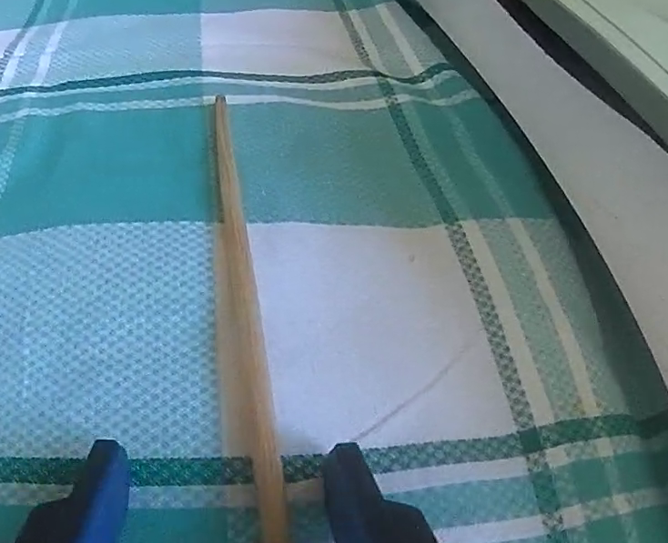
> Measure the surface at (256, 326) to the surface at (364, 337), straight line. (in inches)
About 1.1 in.
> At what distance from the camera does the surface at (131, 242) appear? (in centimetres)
About 15.7 cm.
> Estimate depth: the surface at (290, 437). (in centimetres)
About 12.7 cm.
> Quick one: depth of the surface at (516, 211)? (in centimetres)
About 19.0 cm.
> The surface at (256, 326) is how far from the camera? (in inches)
About 5.7 in.
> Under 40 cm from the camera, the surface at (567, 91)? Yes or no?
Yes.
